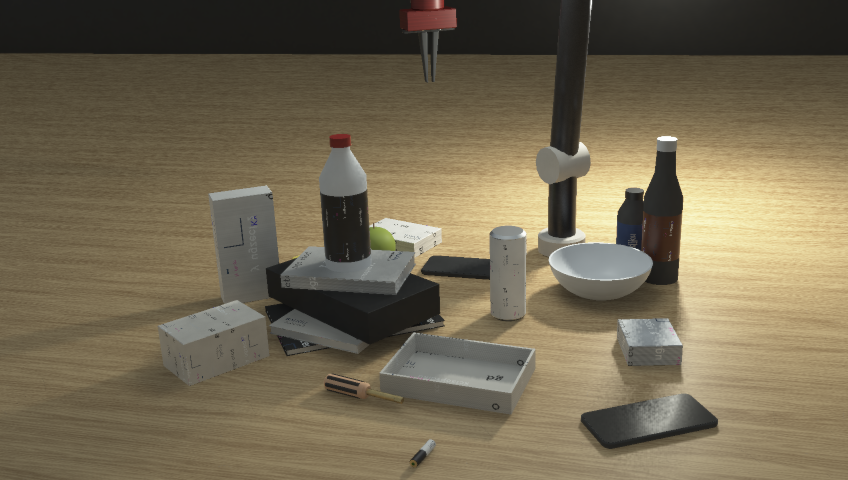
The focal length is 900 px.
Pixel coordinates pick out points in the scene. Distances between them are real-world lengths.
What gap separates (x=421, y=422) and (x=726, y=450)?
1.141 ft

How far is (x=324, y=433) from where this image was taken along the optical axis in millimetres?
1063

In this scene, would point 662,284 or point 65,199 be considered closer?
point 662,284

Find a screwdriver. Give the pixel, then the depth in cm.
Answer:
[356,388], 112.7 cm

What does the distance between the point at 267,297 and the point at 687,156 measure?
1.16 metres

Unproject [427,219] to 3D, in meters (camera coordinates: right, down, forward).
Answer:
(0.007, -0.040, 1.777)

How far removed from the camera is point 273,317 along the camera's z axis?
135.0 centimetres

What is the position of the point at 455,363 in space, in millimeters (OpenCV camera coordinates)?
(42, 165, 1208)

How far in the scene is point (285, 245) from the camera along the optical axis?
5.468 feet

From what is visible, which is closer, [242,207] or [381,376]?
[381,376]

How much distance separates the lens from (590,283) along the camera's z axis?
1337 millimetres

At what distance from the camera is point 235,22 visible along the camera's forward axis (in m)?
3.90

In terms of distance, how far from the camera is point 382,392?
111.9 centimetres

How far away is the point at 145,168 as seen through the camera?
221.1 cm

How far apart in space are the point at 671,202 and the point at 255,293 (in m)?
0.66

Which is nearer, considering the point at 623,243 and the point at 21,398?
the point at 21,398

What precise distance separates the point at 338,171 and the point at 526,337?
0.35 metres

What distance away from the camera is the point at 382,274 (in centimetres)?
128.2
